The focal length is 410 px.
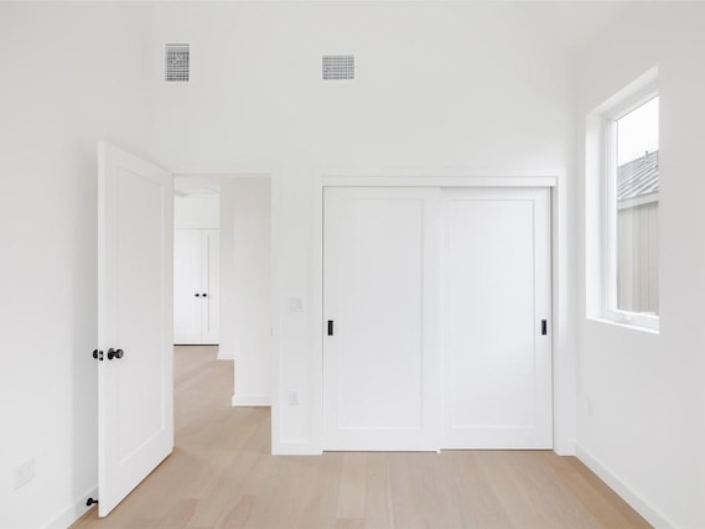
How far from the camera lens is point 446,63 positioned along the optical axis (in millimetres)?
3031

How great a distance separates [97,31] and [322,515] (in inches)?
124

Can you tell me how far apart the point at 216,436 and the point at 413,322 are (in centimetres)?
190

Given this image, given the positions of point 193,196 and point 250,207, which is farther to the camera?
point 193,196

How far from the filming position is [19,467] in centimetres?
195

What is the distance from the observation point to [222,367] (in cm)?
596

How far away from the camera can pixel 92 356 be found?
7.86 ft

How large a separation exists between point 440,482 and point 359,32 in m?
3.21

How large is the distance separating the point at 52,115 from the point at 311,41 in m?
1.78

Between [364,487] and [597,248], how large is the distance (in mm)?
2300

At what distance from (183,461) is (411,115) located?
9.97 feet

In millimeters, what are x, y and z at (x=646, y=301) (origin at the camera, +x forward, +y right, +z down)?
(2440, 1784, 226)

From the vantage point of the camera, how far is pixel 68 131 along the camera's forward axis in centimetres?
226

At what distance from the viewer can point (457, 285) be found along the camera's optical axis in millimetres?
3117

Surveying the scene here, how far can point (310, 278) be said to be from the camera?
3039 millimetres

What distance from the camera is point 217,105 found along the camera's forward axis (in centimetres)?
307

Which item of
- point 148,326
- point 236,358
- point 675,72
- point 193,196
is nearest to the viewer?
point 675,72

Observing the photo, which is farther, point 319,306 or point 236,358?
point 236,358

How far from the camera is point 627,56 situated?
2436 mm

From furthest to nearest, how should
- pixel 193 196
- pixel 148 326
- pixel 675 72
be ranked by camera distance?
1. pixel 193 196
2. pixel 148 326
3. pixel 675 72

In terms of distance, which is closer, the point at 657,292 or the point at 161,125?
the point at 657,292

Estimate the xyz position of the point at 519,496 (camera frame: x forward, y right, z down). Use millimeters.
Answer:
(2455, 1018, 1407)

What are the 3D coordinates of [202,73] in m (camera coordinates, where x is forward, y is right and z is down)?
(3.07, -1.12, -1.43)
